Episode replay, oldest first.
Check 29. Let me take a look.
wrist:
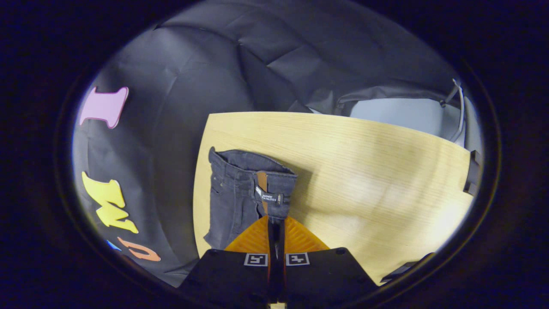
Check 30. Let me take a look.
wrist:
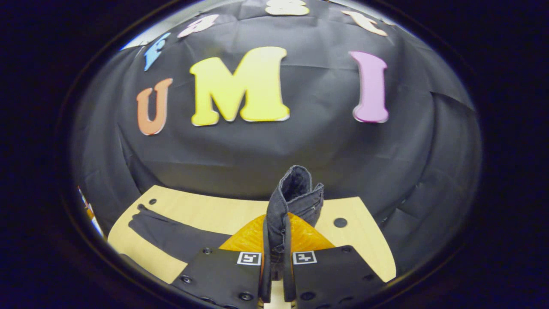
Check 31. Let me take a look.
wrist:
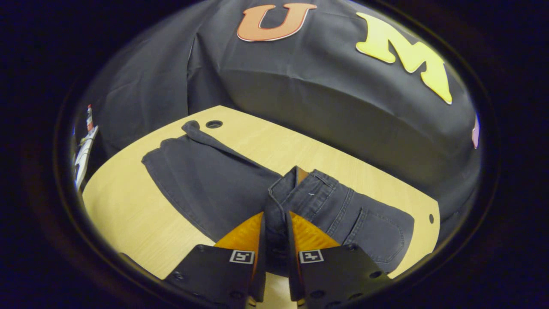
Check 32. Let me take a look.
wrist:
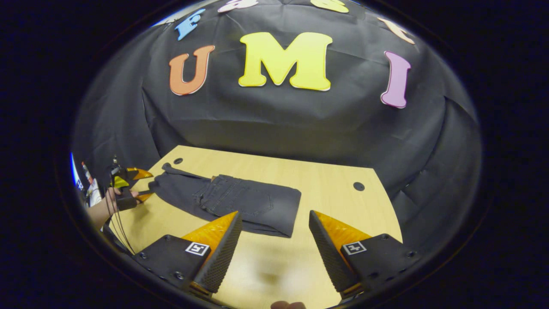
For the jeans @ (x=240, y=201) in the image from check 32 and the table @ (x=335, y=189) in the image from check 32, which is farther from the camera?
the table

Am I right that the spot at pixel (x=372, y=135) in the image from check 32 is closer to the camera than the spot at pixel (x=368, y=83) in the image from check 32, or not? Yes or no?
no

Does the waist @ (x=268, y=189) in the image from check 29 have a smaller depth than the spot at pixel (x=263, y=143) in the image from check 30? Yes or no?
yes

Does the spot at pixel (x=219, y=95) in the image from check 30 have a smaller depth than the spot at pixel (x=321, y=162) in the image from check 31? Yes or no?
no

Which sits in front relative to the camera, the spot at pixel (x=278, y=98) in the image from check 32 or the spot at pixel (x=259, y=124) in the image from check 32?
the spot at pixel (x=278, y=98) in the image from check 32

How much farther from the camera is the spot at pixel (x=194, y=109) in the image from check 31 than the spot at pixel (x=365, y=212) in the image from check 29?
34.6 cm

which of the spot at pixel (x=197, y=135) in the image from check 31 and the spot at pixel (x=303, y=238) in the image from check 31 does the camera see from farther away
the spot at pixel (x=197, y=135) in the image from check 31

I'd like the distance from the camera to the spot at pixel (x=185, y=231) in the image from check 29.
51.8 cm

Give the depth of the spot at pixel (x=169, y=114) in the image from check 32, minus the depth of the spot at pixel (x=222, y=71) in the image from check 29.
8.6 cm

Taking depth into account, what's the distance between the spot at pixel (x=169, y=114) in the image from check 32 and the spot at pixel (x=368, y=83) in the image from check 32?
92.3 cm

